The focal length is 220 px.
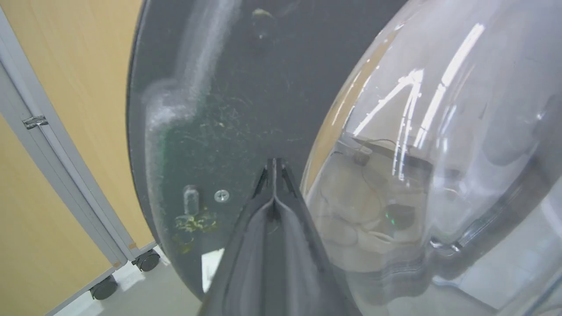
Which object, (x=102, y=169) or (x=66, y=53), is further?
(x=102, y=169)

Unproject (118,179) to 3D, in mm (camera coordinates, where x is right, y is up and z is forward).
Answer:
(-432, -72, 570)

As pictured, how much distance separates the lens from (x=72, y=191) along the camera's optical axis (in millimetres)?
507

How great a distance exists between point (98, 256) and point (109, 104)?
0.427 metres

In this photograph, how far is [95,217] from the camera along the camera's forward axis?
55.5cm

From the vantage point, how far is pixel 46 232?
0.488 metres

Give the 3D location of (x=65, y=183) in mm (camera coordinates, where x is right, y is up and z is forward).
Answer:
(-511, -73, 494)

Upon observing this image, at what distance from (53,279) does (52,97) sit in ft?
1.525

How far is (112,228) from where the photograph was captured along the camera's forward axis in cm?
59.2

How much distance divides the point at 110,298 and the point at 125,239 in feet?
0.612

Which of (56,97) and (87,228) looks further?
(87,228)

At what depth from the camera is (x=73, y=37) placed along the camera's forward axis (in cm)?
43.6

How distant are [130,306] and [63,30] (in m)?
0.722

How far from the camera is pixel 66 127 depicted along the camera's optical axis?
470mm

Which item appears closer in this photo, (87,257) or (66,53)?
(66,53)

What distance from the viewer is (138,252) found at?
25.80 inches

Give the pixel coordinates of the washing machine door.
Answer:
(220,110)

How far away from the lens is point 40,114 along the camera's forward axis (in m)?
0.434
